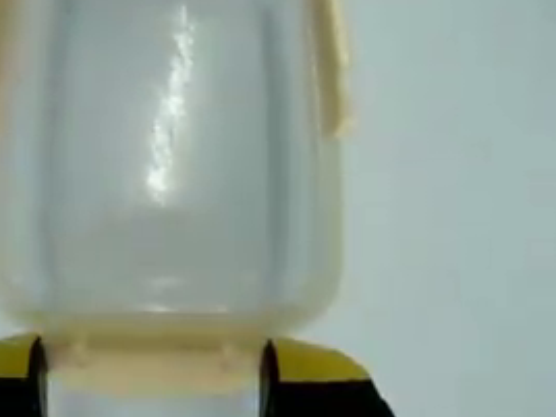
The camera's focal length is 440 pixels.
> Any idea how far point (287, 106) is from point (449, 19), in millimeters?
Straight line: 122 millimeters.
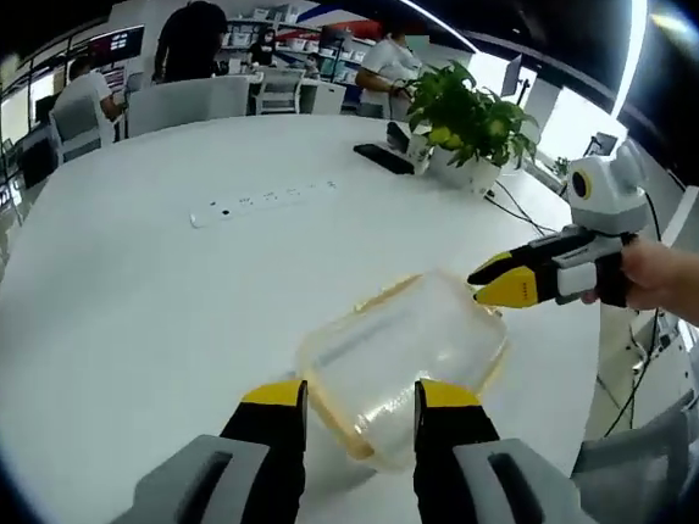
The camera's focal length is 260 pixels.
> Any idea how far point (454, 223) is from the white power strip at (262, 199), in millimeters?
Straight line: 356 millimeters.
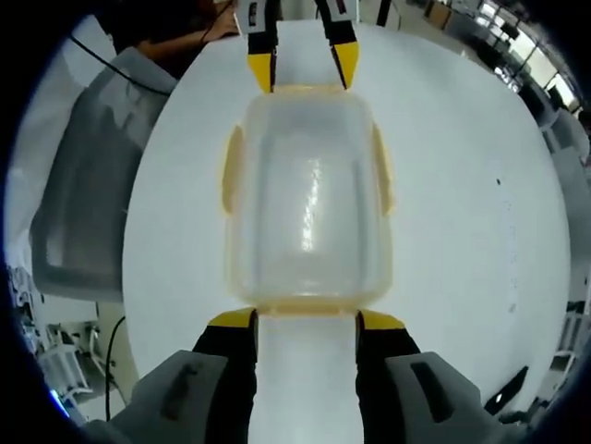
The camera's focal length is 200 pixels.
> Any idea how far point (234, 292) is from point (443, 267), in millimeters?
Straight line: 225 millimeters.
